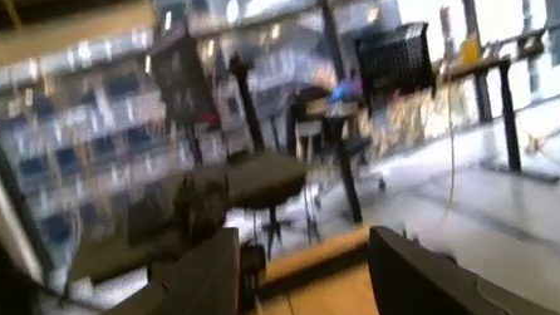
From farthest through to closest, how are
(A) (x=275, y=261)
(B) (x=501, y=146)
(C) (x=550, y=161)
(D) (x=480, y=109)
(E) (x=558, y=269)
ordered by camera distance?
(D) (x=480, y=109), (B) (x=501, y=146), (C) (x=550, y=161), (E) (x=558, y=269), (A) (x=275, y=261)

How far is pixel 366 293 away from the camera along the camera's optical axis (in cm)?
80.7

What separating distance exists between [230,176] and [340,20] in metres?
3.238

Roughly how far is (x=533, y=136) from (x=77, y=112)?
14.425ft

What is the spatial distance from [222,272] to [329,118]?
287.3cm

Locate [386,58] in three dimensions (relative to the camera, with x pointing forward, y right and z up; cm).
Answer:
(260.7, 66.4, 62.0)

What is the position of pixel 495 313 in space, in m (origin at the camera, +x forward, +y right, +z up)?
(0.062, 0.033, -0.024)

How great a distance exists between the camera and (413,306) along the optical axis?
0.080 metres

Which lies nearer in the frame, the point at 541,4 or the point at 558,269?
the point at 558,269

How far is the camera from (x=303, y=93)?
3.931 meters

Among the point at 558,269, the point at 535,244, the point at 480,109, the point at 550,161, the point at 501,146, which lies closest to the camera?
the point at 558,269

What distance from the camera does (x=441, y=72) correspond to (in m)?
2.884

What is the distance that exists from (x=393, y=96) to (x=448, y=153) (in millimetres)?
2077

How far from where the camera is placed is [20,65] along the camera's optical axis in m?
3.533

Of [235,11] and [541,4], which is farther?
[541,4]

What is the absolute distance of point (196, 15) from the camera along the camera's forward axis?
385.9 centimetres

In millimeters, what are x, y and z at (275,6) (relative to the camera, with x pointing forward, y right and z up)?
(4030, -47, 1464)

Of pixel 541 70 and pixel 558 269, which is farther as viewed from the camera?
pixel 541 70

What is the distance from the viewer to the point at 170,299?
2.53 inches

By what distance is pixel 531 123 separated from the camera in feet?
14.858

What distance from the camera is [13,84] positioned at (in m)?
3.545

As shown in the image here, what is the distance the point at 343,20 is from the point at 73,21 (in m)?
2.555

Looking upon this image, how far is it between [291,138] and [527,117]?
285.8cm
